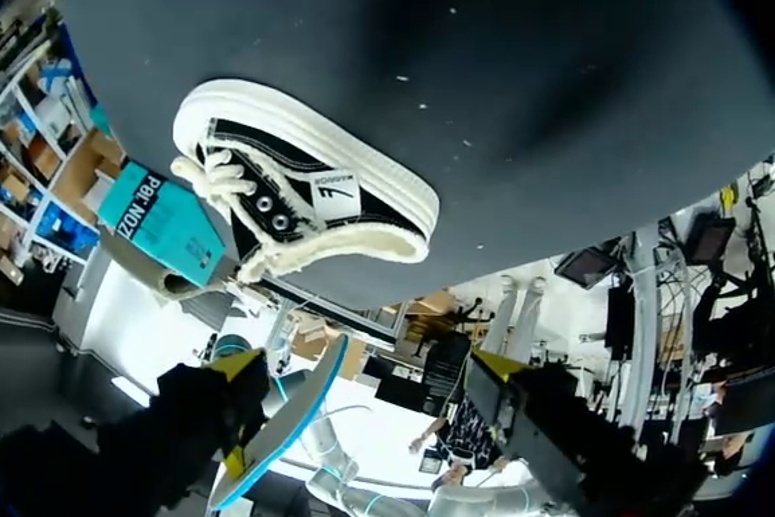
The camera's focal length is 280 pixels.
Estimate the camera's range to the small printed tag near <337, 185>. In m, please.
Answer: 0.196 meters
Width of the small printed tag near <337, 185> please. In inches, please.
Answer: 1.3 inches
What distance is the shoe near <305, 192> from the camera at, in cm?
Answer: 19.6 centimeters
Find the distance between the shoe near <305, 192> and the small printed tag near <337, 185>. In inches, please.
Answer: 0.9 inches
